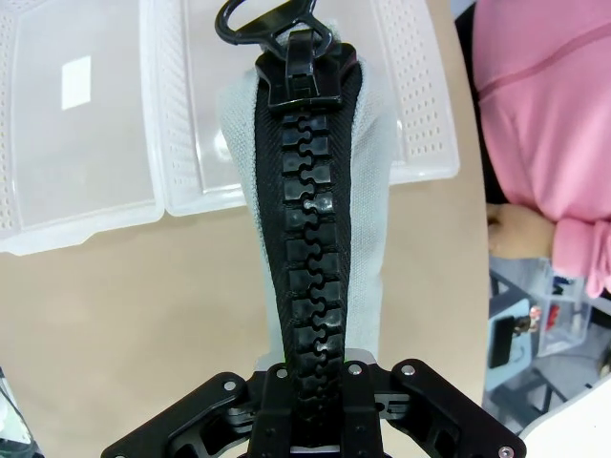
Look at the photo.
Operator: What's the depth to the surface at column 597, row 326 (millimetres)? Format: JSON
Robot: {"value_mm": 1295}
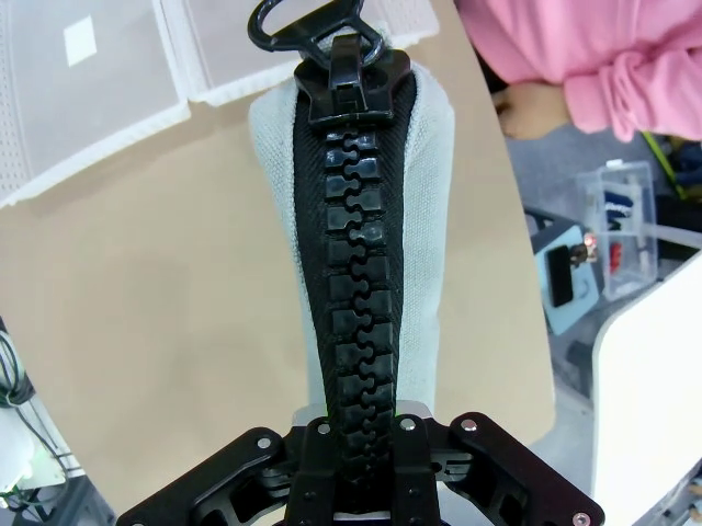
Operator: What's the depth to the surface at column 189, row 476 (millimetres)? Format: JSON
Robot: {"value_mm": 85}
